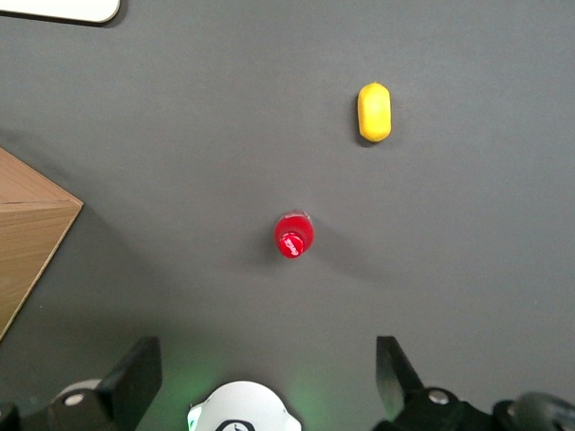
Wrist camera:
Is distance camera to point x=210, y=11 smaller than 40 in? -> Yes.
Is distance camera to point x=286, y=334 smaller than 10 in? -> No.
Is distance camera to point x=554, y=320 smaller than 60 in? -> Yes.
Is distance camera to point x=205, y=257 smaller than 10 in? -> No.
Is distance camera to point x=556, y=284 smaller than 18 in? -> No.
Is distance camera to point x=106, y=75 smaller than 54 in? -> Yes.
